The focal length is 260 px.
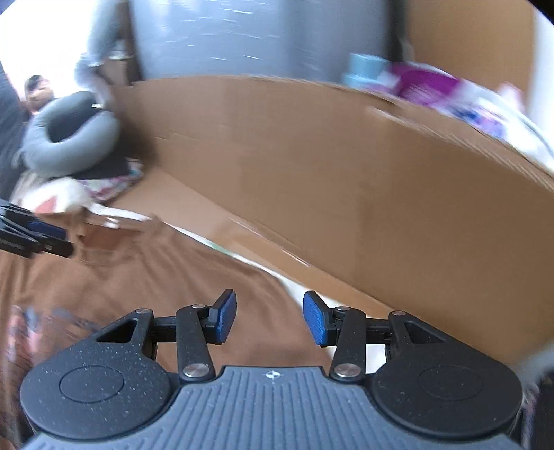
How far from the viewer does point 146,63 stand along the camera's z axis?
1.344 ft

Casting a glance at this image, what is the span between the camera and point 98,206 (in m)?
0.442

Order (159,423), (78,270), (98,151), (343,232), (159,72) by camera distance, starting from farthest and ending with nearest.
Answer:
1. (98,151)
2. (159,72)
3. (78,270)
4. (343,232)
5. (159,423)

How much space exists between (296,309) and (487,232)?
199mm

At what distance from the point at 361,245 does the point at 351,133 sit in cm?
11.6

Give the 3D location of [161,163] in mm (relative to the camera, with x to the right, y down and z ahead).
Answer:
(-269, -168, 555)

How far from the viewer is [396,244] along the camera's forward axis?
21.6 cm

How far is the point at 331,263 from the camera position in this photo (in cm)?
30.8

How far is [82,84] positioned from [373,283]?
828 mm

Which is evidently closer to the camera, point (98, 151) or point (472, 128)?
point (472, 128)

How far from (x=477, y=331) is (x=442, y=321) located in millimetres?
44

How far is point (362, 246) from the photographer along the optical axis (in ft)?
0.840

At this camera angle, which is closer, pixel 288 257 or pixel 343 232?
pixel 343 232

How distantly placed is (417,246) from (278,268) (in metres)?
0.175

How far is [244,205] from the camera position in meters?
0.389

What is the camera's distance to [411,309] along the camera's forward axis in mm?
248

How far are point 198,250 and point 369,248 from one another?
217 millimetres

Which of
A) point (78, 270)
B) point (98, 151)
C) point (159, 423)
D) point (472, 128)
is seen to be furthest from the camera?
point (98, 151)

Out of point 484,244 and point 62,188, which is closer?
point 484,244

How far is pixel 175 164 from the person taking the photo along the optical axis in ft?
1.651

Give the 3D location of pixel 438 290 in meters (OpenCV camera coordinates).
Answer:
(0.155, 0.053, 0.205)

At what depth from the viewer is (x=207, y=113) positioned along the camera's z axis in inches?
13.30

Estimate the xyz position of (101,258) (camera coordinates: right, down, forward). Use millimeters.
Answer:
(-263, 36, 328)
